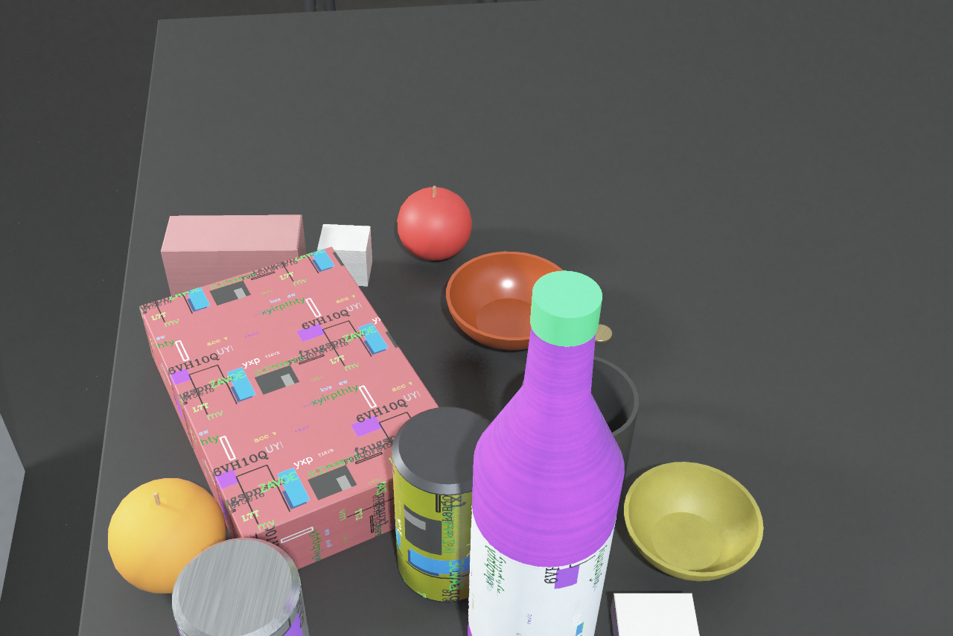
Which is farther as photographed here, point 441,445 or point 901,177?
point 901,177

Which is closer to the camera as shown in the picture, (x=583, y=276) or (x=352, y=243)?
(x=583, y=276)

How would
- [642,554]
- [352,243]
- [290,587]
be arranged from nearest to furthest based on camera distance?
[290,587]
[642,554]
[352,243]

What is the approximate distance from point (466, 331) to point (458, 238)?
105 millimetres

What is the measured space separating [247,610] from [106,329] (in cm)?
153.3

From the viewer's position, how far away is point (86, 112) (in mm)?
2479

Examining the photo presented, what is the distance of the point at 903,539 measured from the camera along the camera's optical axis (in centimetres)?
73.7

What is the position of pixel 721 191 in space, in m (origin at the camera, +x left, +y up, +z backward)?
(-0.231, 0.120, -1.017)

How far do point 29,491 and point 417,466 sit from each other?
1.294 meters

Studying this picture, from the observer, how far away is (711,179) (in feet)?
3.380

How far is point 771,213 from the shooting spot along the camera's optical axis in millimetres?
994

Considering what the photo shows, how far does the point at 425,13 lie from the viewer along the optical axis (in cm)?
125.1

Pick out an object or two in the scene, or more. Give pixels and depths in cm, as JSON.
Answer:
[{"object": "bowl", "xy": [496, 297], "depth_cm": 89.6}, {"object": "bottle", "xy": [546, 481], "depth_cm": 50.7}]

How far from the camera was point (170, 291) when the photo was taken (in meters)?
0.890

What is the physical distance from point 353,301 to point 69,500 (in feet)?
3.544

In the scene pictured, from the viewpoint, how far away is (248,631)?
54.1 cm

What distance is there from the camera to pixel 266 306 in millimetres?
809

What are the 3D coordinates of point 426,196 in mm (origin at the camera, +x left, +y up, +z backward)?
(42, 102, -905)
